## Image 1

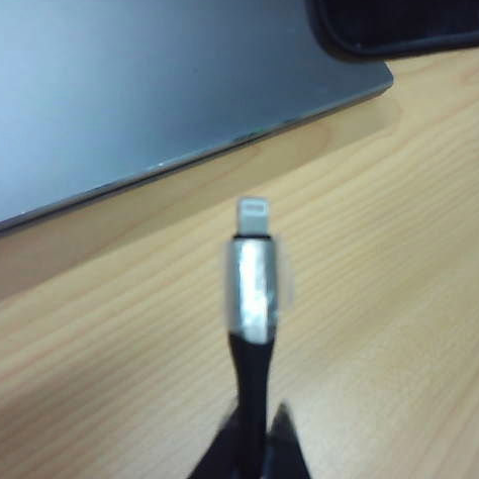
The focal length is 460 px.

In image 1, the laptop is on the left.
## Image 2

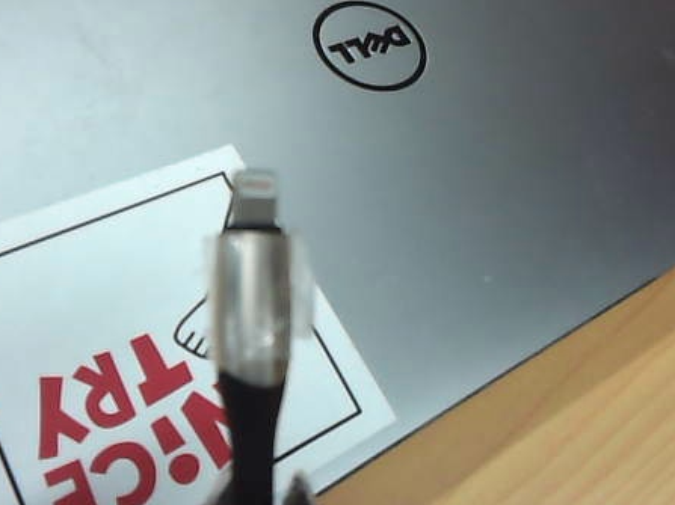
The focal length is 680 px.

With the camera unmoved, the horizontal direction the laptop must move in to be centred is left.
